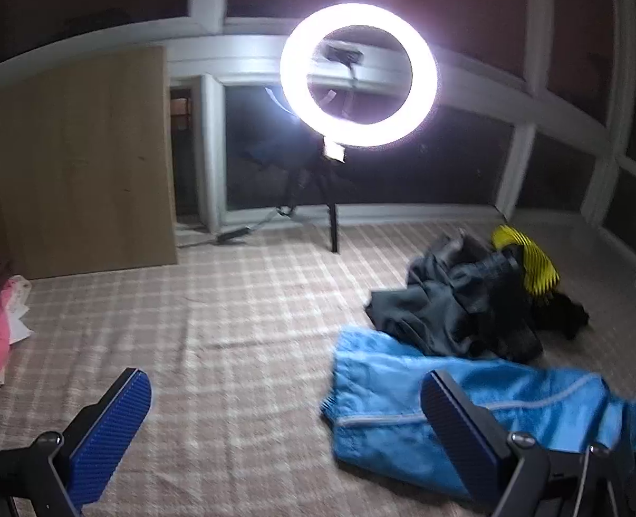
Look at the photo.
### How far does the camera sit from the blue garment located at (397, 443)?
From where the picture was taken, the blue garment located at (397, 443) is about 29.6 centimetres away.

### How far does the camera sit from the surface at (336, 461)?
From where the picture was taken, the surface at (336, 461) is about 30.2 centimetres away.

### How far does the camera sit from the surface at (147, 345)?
From where the picture was taken, the surface at (147, 345) is about 40.8 centimetres away.

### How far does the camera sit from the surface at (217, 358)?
From where the picture was taken, the surface at (217, 358) is about 40.9 centimetres away.

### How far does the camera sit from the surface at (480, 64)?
From where the picture was taken, the surface at (480, 64) is about 67.3 centimetres away.

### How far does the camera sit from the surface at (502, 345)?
From where the picture was taken, the surface at (502, 345) is about 38.6 centimetres away.

